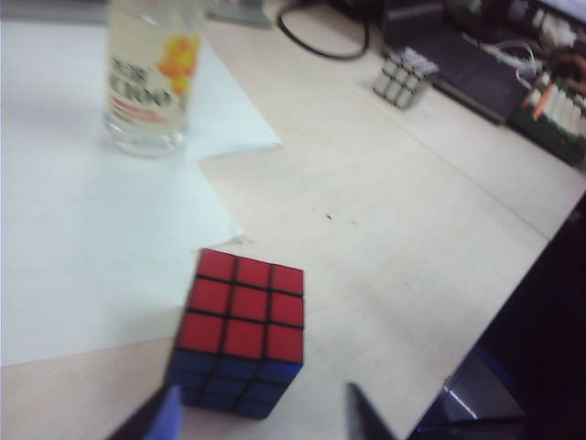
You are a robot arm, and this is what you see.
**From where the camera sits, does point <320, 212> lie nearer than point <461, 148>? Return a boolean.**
true

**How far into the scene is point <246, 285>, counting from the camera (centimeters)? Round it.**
21 cm

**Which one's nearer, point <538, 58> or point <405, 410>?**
point <405, 410>

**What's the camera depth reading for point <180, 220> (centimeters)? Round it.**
30 cm

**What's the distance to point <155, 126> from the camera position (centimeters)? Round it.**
31 cm

